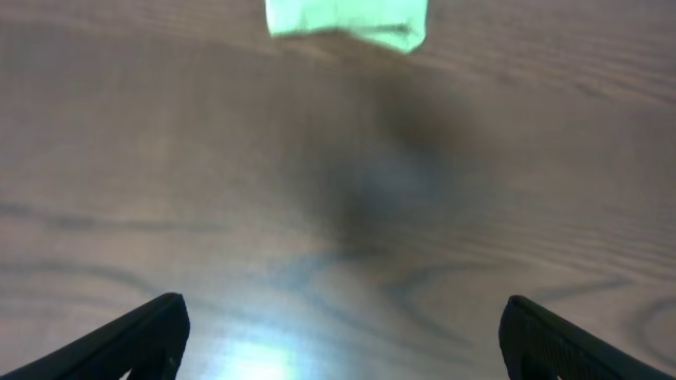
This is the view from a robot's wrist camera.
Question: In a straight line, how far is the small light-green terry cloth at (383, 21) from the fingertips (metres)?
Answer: Looks like 0.336 m.

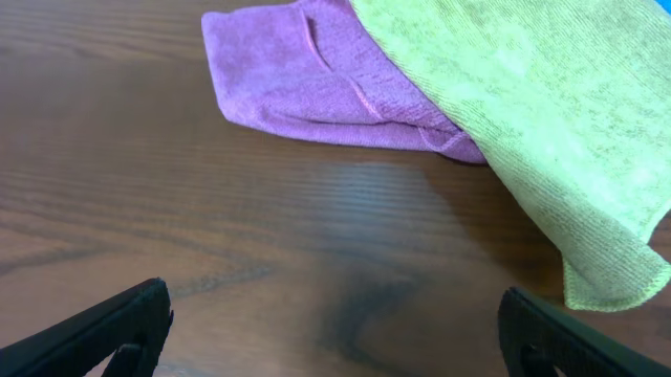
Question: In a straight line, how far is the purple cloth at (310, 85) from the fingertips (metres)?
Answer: Looks like 0.166 m.

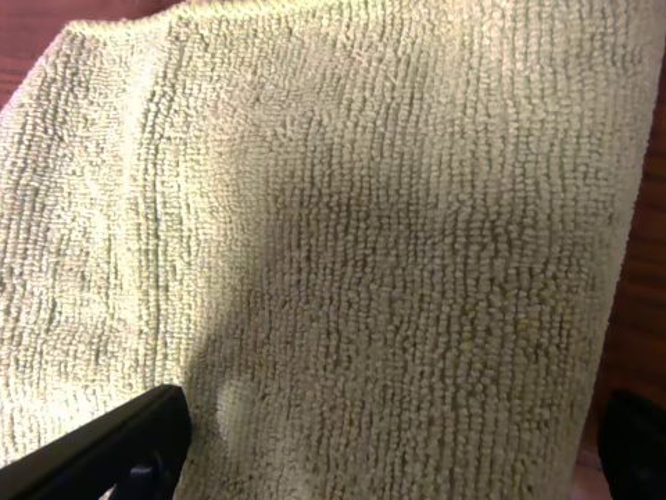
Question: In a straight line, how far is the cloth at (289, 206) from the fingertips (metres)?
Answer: Looks like 0.047 m.

